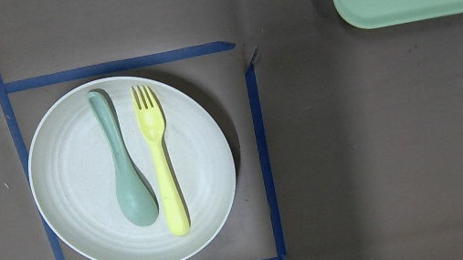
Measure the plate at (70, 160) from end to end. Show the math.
Physical size ≈ 19.9 cm
Edge pixels: (39, 126), (225, 219)
Size in the image = √((225 − 39)² + (219 − 126)²) = 208 px
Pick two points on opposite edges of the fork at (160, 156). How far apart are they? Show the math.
Physical size ≈ 15.7 cm
Edge pixels: (142, 86), (181, 234)
Size in the image = √((181 − 142)² + (234 − 86)²) = 153 px
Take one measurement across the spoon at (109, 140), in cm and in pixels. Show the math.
Physical size ≈ 14.9 cm
Edge pixels: (88, 93), (147, 224)
Size in the image = √((147 − 88)² + (224 − 93)²) = 144 px
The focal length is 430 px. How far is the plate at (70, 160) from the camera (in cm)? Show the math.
Distance from the camera = focal length × physical size / size in the image = 430 × 19.9 / 208 = 41.1 cm
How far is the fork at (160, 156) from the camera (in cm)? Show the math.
Distance from the camera = focal length × physical size / size in the image = 430 × 15.7 / 153 = 44.1 cm
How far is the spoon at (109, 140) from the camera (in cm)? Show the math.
Distance from the camera = focal length × physical size / size in the image = 430 × 14.9 / 144 = 44.5 cm
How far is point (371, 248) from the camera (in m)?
0.469
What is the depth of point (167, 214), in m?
0.439
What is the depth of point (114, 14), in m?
0.391
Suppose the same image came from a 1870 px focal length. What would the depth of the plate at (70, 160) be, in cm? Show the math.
Distance from the camera = focal length × physical size / size in the image = 1870 × 19.9 / 208 = 178.9 cm
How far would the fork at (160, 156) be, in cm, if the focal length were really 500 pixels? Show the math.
Distance from the camera = focal length × physical size / size in the image = 500 × 15.7 / 153 = 51.3 cm
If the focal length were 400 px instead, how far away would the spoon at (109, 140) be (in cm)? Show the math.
Distance from the camera = focal length × physical size / size in the image = 400 × 14.9 / 144 = 41.4 cm
